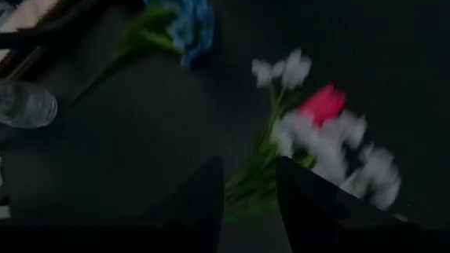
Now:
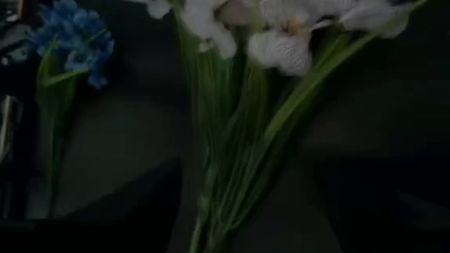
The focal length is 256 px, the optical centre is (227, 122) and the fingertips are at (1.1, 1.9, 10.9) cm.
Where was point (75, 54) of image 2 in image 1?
[181, 28]
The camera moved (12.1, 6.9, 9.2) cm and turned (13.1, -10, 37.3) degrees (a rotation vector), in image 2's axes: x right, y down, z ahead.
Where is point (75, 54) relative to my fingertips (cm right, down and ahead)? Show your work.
In image 1: (181, 28)
Lens distortion: small
Corrected for the turn = (181, 28) rotated by (-13.1, 10, -37.3) degrees = (198, 118)
Parallax in x = 198 - 75 = 123 px
Pixels from centre = 198 - 227 = -29 px
Depth = (focal length * move right - pixels from centre * move ahead) / parallax = (256 * 12.1 - (-29) * 9.2) / 123 = (3097.6 - (-266.8)) / 123 = 3364.4 / 123 = 27.4 cm
Right of the camera ~ -16.5 cm
Down from the camera ~ -7.3 cm
Offset = (right, down, depth) - fingertips = (-16.5, -7.3, 27.4) - (1.1, 1.9, 10.9) = (-17.6, -9.2, 16.5) cm
Is that point where the fingertips would close? no
